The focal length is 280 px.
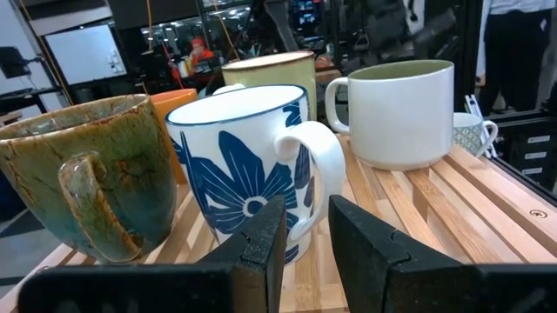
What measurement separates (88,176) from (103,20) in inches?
196.63

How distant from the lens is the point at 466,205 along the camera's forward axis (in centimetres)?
21.5

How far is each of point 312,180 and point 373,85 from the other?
0.434 feet

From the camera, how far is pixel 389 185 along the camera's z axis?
0.26 meters

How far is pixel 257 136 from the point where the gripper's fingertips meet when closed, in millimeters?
47

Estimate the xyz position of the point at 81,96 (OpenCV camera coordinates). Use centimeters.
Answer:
(-302.5, -95.8, 422.9)

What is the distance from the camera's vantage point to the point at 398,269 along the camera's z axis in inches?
2.23

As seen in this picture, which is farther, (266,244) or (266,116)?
(266,116)

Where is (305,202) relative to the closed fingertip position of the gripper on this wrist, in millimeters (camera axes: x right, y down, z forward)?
(4, 7, 59)

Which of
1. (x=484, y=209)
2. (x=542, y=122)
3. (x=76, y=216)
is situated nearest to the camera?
(x=76, y=216)

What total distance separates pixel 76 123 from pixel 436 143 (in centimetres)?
31.5

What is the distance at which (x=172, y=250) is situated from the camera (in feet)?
0.74

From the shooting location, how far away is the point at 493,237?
18.3cm

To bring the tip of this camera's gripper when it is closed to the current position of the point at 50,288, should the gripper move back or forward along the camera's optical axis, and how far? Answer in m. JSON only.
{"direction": "back", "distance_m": 0.074}

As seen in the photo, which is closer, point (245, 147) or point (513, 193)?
point (245, 147)

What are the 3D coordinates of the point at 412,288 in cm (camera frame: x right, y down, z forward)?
(2.4, 2.4, 5.1)

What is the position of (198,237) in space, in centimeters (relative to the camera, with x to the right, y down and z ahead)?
(-6.9, 6.6, 23.6)

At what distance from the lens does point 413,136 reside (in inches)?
10.22

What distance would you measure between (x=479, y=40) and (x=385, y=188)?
0.59m

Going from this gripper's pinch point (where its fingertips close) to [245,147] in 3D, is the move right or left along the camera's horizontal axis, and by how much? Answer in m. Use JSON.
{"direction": "left", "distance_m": 0.027}

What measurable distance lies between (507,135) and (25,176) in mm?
867

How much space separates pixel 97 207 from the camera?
137 mm

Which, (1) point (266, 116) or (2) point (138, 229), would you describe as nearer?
(1) point (266, 116)

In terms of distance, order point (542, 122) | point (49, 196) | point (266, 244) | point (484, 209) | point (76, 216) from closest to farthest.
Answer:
point (266, 244) < point (76, 216) < point (49, 196) < point (484, 209) < point (542, 122)

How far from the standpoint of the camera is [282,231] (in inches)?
3.37

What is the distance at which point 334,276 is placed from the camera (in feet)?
0.58

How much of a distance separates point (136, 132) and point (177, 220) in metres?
0.11
